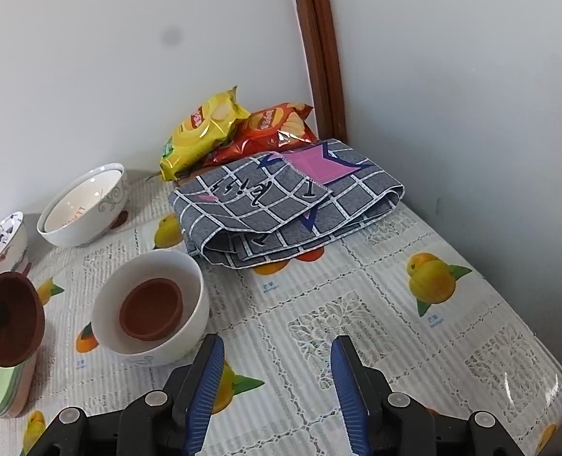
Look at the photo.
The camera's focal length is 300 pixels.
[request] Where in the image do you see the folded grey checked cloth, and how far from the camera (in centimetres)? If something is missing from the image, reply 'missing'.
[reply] (286, 204), 36.9 centimeters
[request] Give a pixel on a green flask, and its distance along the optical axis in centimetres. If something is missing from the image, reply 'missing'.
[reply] missing
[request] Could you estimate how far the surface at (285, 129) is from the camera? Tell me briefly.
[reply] The surface at (285, 129) lies at roughly 46.1 centimeters from the camera.
